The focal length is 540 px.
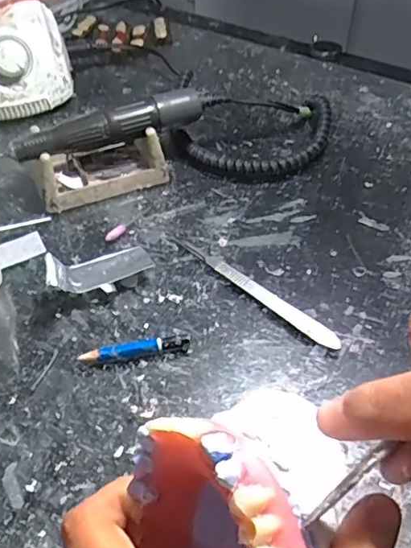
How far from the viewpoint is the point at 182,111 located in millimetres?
413

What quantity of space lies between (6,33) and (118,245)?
233 millimetres

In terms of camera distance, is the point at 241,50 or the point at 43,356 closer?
the point at 43,356

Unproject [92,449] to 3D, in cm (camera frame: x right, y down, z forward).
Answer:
(-5.8, 9.0, 27.7)

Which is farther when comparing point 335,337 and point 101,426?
point 335,337

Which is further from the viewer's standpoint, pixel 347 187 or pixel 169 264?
pixel 347 187

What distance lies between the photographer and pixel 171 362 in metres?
0.313

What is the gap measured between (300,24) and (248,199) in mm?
543

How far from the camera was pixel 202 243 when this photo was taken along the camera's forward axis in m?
0.380

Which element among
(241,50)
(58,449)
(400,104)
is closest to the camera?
(58,449)

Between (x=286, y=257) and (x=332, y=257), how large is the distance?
0.031 m

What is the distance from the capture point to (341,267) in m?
0.362

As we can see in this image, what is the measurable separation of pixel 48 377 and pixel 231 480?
0.193 meters

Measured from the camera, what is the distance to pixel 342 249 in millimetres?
376

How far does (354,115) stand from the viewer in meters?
0.492

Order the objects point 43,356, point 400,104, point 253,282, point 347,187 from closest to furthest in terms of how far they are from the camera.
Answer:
point 43,356
point 253,282
point 347,187
point 400,104

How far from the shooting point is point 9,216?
0.403 metres

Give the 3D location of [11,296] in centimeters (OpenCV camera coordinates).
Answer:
(-12.7, 1.5, 34.8)

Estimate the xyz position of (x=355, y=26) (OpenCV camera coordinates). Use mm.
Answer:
(221, -366, 816)

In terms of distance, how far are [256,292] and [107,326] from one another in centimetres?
9.6

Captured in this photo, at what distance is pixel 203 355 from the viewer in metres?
0.317

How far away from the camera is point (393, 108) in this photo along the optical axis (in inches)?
19.69

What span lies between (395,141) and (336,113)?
2.43 inches
